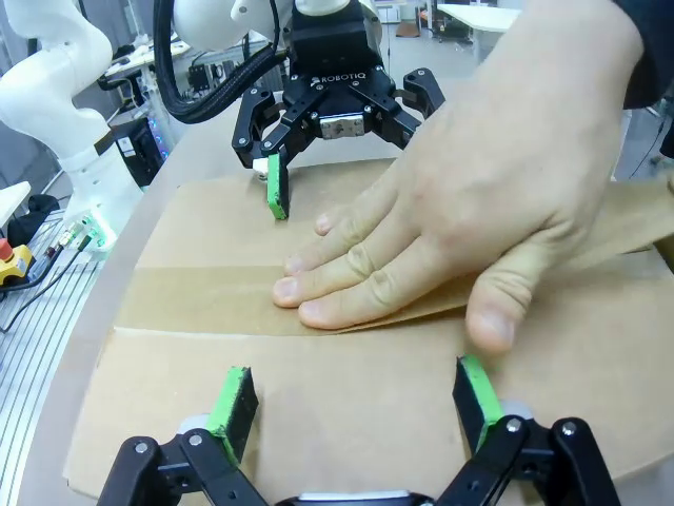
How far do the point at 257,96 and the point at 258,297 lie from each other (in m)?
0.156

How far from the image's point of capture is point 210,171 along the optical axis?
524 millimetres

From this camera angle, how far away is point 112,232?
616 millimetres

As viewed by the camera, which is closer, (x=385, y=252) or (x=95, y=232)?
(x=385, y=252)

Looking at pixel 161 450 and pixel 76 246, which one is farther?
pixel 76 246

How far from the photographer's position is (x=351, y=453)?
5.63 inches

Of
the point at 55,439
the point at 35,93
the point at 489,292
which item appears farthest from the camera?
the point at 35,93

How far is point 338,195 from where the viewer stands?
0.264 m

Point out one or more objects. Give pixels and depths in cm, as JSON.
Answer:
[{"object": "red stop button", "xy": [6, 254], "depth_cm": 57.2}]

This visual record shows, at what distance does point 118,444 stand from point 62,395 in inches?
8.26

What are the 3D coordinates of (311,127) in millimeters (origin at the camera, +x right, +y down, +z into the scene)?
(-20, -98, 268)

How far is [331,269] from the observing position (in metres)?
0.191

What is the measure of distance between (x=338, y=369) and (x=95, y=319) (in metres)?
0.310

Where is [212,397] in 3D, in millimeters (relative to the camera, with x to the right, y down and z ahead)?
(-59, 65, 166)

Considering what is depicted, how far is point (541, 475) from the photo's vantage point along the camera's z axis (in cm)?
9.6

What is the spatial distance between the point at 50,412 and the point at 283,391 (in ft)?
0.917

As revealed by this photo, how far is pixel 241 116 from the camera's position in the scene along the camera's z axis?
0.262 meters

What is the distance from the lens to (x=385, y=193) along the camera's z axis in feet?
0.589
